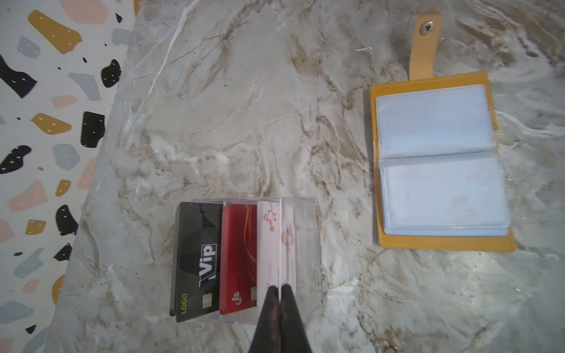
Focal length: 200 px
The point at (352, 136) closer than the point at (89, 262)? yes
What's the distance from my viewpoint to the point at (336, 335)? about 198 millimetres
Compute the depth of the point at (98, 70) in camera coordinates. about 337 millimetres
